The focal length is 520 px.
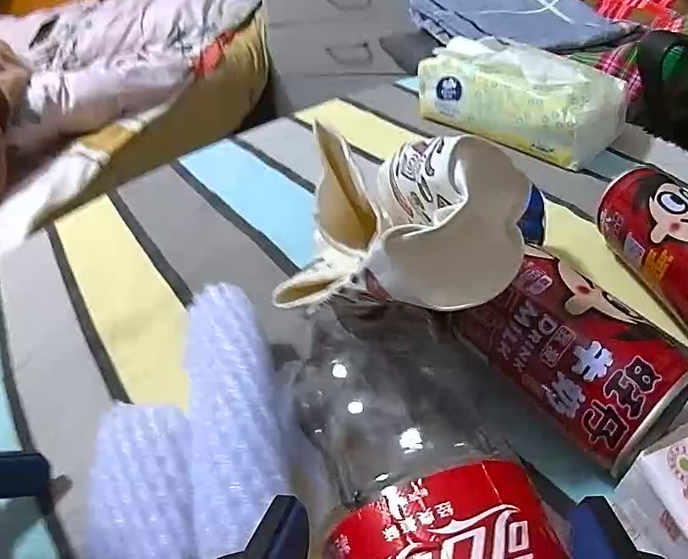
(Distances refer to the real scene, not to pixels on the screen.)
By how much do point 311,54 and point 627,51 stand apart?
734 mm

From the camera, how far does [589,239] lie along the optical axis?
0.255 meters

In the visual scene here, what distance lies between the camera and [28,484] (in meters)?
0.169

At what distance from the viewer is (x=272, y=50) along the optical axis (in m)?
1.109

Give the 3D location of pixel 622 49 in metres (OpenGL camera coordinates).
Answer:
(0.332, 0.313, -0.553)

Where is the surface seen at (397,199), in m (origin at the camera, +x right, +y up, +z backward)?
(0.015, 0.023, -0.150)

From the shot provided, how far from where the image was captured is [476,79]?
322 mm

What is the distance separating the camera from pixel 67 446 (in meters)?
0.190

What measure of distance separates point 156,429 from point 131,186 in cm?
23.9

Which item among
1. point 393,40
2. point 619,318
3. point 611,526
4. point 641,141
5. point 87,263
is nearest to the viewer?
point 611,526

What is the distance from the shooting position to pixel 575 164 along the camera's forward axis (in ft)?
0.978

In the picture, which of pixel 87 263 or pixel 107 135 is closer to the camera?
pixel 87 263

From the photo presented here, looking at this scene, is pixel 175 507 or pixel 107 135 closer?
pixel 175 507

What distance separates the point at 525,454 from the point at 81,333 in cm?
21.5

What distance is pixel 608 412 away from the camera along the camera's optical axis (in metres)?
0.137

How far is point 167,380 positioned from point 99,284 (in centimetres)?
9.6

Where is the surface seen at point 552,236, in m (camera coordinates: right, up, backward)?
(0.108, 0.025, -0.259)

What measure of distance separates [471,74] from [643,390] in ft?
0.840

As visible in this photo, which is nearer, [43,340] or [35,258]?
[43,340]

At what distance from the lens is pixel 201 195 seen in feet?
1.074

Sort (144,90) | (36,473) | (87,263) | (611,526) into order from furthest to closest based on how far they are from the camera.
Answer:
(144,90) → (87,263) → (36,473) → (611,526)

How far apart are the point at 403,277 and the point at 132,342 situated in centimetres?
15.8

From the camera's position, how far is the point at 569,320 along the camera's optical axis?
15.3cm
